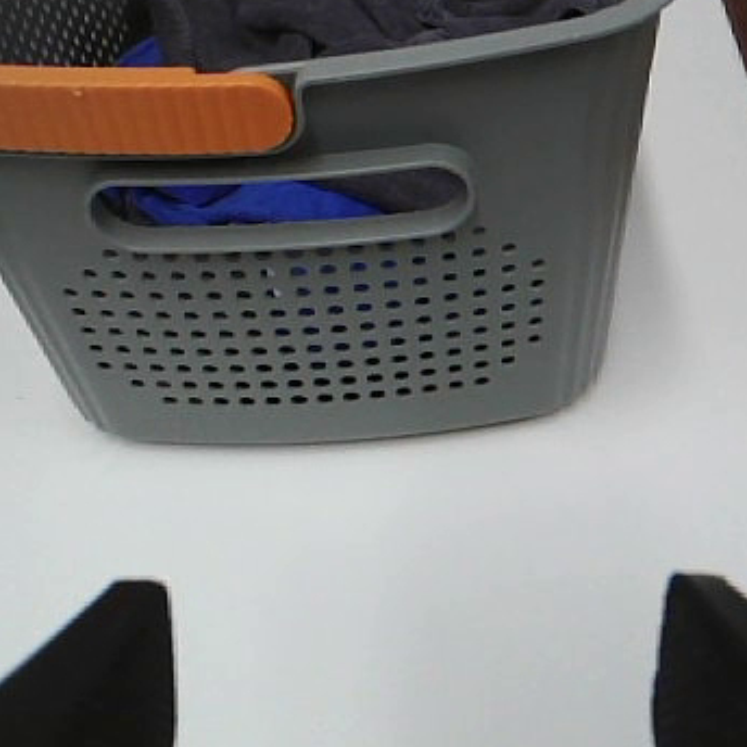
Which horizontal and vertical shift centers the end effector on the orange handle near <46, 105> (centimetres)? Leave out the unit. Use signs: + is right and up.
-9.9, 3.5
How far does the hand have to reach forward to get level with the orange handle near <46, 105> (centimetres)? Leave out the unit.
20.8
